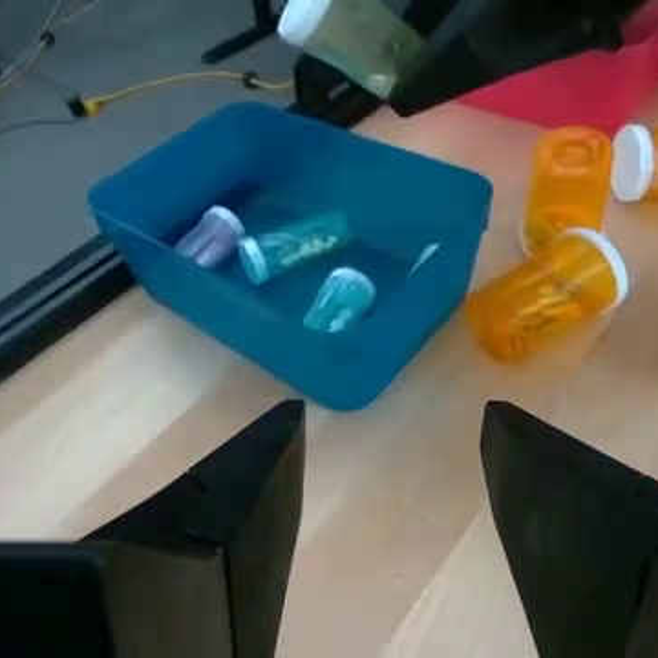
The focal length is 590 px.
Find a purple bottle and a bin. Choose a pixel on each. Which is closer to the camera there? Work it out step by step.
Purple bottle: at (205, 233), depth ≈ 35.5 cm
Bin: at (377, 357), depth ≈ 26.3 cm
Comparison: 26.3 < 35.5
Answer: bin
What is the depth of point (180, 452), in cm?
28.0
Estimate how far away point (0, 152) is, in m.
2.38
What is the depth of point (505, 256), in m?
0.35
